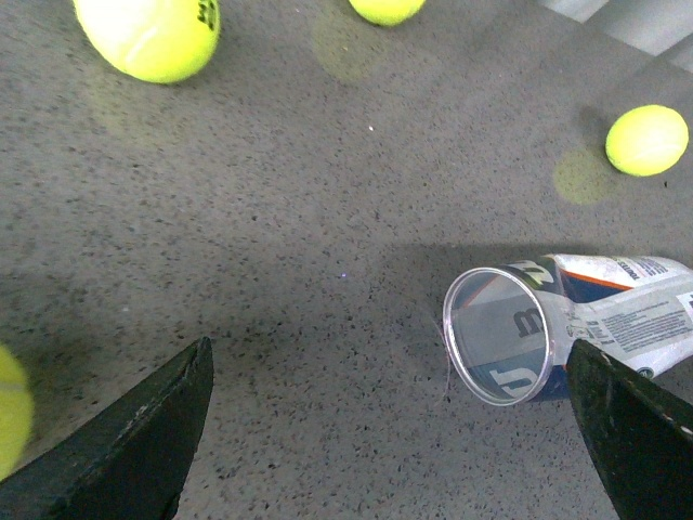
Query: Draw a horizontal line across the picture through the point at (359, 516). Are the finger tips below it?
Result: No.
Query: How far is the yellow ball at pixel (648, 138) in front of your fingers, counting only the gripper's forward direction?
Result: 13.1 inches ahead.
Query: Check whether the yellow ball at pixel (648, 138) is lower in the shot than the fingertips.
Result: No.
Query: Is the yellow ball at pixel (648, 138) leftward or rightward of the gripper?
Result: Easy: right.
